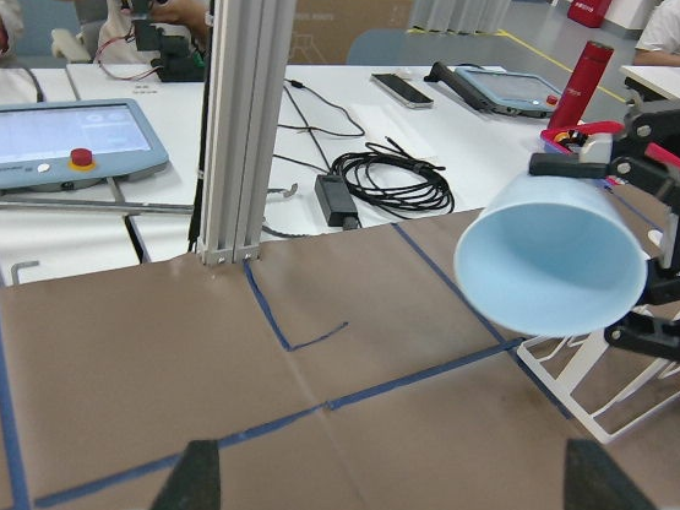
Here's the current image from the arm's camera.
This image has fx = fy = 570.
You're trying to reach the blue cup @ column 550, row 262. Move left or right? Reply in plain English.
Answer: Measured against the claw, the blue cup @ column 550, row 262 lies right.
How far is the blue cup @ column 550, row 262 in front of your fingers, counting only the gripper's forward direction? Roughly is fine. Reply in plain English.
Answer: For the fingertips to be even with the blue cup @ column 550, row 262, the arm must advance 9 inches.
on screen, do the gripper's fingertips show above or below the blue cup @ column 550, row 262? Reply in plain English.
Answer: The gripper's fingertips appear below the blue cup @ column 550, row 262 in the camera image.
